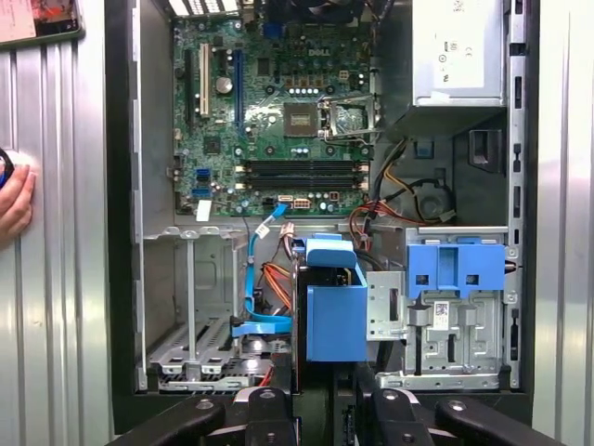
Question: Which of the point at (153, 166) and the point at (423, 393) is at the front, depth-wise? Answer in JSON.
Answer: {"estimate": "point at (423, 393)"}

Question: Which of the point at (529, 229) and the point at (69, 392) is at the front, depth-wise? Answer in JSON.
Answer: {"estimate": "point at (529, 229)"}

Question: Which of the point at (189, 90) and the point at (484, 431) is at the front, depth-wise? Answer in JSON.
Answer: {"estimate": "point at (484, 431)"}

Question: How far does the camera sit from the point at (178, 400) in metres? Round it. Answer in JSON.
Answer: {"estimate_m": 0.31}

